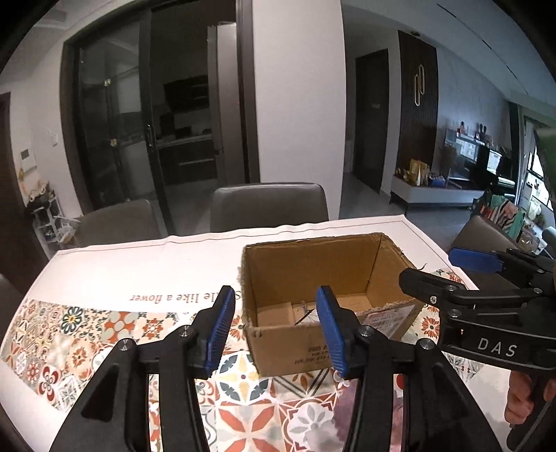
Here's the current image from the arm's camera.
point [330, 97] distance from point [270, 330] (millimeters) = 1398
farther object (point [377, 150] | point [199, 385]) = point [377, 150]
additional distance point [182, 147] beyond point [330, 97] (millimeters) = 1711
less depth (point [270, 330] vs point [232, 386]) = point [270, 330]
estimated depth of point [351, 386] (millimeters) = 249
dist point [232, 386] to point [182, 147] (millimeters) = 3308
